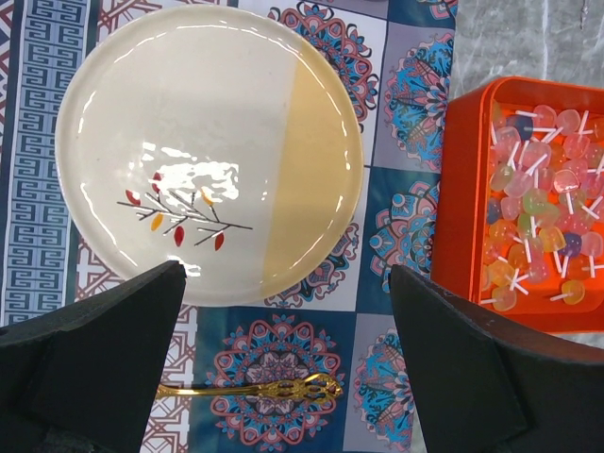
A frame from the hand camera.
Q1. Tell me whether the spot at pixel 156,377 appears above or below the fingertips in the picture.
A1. In the picture, the spot at pixel 156,377 is below the fingertips.

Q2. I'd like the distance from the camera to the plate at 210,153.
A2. About 26.0 cm.

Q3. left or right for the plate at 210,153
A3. Hmm, left.

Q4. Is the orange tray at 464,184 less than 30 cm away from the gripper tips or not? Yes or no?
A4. yes

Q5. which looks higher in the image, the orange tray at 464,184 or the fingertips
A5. The orange tray at 464,184 is higher in the image.

